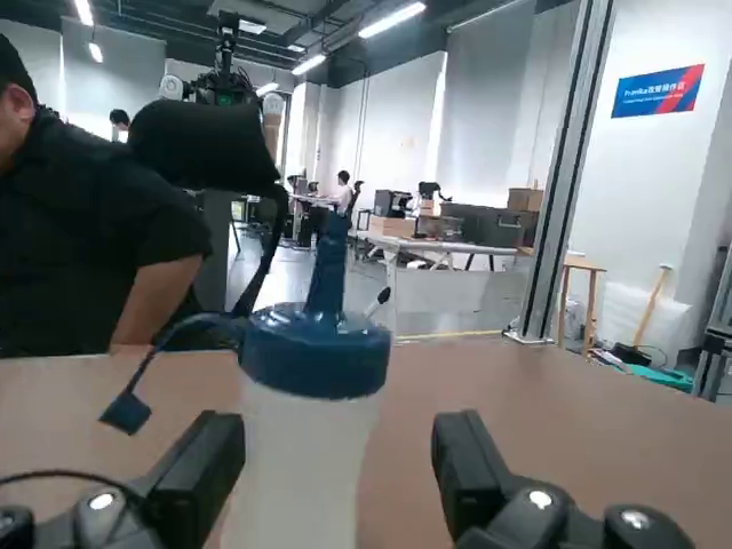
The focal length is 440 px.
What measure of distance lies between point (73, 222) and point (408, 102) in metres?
5.705

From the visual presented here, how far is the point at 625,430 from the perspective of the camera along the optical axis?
0.453 meters

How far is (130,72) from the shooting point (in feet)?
18.985

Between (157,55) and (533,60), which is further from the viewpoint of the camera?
(157,55)

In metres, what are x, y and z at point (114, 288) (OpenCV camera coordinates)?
(-0.440, 0.016, 0.760)

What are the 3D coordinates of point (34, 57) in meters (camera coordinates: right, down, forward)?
(-4.229, -2.803, 5.555)

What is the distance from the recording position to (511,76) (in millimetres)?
4665

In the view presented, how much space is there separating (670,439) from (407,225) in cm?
205.9

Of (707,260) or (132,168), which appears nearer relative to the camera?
(132,168)

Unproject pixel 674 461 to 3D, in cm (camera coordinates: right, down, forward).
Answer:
(28.0, 16.7, 40.2)

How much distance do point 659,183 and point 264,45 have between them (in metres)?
5.228

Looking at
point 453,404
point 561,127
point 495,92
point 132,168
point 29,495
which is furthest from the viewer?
point 495,92

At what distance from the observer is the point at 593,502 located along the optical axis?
1.083 ft

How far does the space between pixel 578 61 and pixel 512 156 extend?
13.914 feet

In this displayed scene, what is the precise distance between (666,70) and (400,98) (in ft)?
11.408

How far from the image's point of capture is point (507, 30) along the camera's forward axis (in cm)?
473.1

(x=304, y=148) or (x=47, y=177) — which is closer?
(x=47, y=177)

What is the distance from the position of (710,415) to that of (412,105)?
5.844 metres

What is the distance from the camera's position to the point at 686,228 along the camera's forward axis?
291.6cm

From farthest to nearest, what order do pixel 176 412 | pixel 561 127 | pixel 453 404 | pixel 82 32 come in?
1. pixel 82 32
2. pixel 561 127
3. pixel 453 404
4. pixel 176 412

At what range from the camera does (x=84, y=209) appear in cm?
72.2

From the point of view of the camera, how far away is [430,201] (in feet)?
16.029

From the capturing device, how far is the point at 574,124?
0.680m
